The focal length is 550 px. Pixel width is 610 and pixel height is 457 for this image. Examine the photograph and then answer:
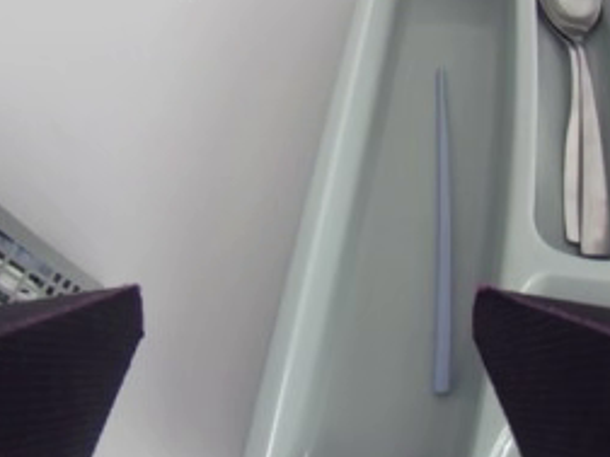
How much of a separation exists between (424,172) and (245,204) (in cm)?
9.5

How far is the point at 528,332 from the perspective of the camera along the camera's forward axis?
0.09 metres

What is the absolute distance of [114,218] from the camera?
0.30m

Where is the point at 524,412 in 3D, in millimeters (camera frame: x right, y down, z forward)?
(37, 33, 86)

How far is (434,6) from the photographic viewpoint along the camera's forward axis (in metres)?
0.32

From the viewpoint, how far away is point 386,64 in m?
0.29

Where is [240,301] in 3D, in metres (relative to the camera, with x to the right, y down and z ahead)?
(-0.031, 0.036, 0.267)

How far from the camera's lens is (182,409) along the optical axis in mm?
247

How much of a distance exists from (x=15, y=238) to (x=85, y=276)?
0.188 ft

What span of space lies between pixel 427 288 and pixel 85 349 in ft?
0.62

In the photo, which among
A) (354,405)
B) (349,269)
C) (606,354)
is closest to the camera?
(606,354)

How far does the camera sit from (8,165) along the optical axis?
0.34 metres

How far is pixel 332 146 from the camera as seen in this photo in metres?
0.23

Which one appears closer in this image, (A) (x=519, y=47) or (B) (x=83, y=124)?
(A) (x=519, y=47)

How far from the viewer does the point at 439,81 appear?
0.970 feet

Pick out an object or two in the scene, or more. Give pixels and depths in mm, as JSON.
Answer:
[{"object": "spoon", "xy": [572, 66], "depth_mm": 275}, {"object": "organizer", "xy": [386, 66], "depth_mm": 295}]

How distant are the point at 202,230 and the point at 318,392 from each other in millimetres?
108
